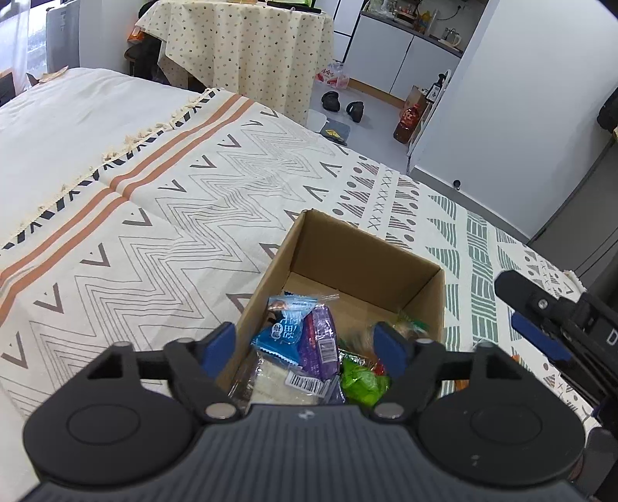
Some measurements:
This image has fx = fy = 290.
Query: Compute the depth of pixel [481, 266] in camera coordinates.
Result: 44.8 centimeters
Query: What is the depth value of pixel [341, 135]?
Result: 156.6 centimeters
Query: depth from camera for pixel [353, 386]
Result: 22.8 centimeters
Query: hey which is further back, pixel [516, 335] or pixel [446, 102]
Result: Pixel [446, 102]
Query: Please verify whether the lens is less than 240 centimeters from pixel [404, 112]. Yes or no?
Result: Yes
